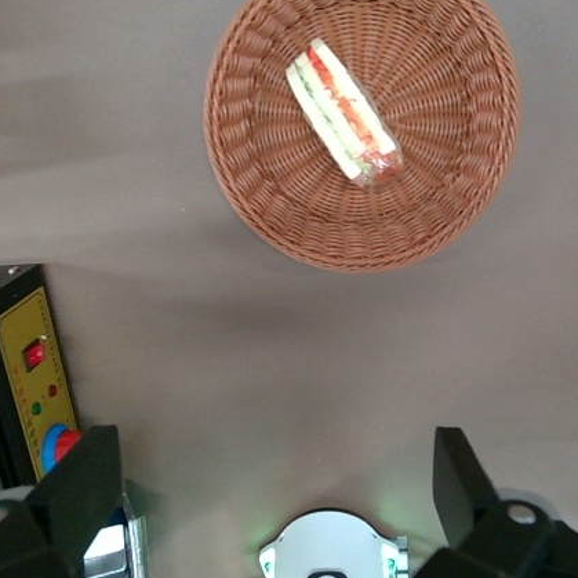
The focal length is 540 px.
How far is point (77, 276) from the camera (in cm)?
61.0
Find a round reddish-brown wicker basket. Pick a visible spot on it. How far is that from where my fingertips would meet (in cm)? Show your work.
Where the fingertips would meet: pixel (281, 435), depth ≈ 16.3 cm
Round reddish-brown wicker basket: pixel (414, 32), depth ≈ 51.2 cm
Ahead = object depth − fingertip depth = 51.2 − 16.3 = 34.9 cm
Right of the fingertips ≈ 10.2 cm
Down from the fingertips ≈ -27.5 cm
Total distance = √(ahead² + right² + down²) = √(34.9² + 10.2² + (-27.5)²) = 45.6 cm
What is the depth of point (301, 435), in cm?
67.3
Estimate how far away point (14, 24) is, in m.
0.53
